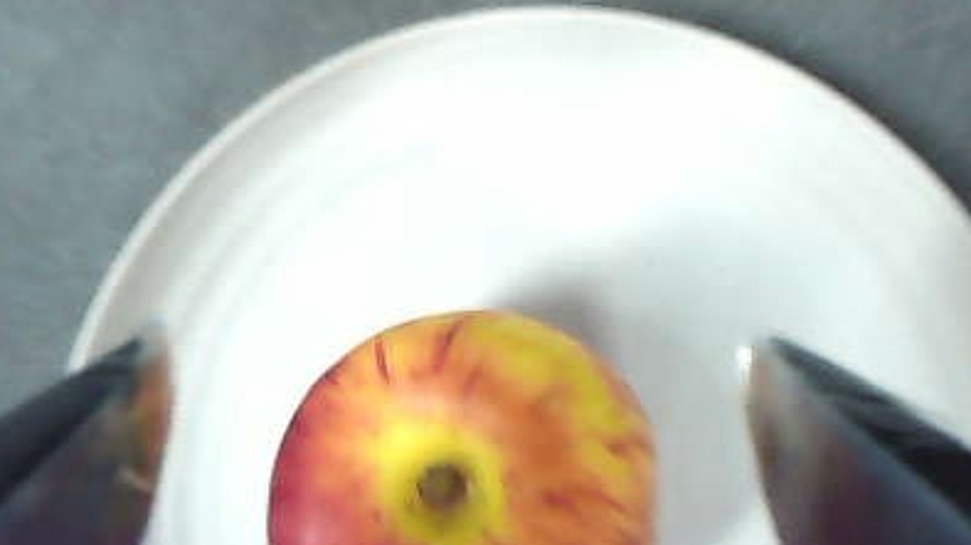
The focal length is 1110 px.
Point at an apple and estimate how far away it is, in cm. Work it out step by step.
Pixel: (462, 494)
Edge pixels: (269, 521), (654, 479)
Span in pixels = √((654 − 269)² + (521 − 479)²) = 387 px
Physical span ≈ 6.4 cm
Distance from the camera = focal length × physical span / span in pixels = 1110 × 6.4 / 387 = 18.4 cm
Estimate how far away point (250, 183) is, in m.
0.245
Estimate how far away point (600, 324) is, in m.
0.247
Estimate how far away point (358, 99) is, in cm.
24.4
